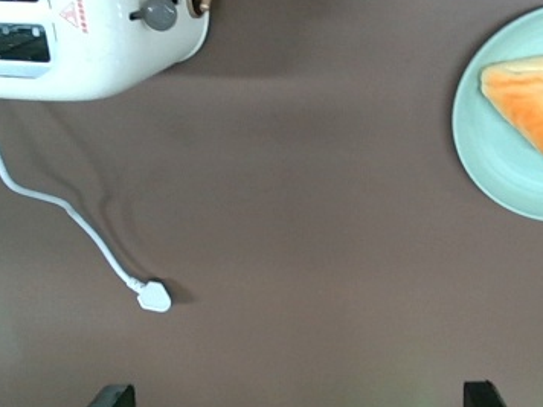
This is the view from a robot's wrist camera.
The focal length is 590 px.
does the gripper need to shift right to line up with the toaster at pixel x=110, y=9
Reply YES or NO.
NO
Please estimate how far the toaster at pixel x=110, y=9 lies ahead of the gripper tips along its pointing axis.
9.9 inches or so.
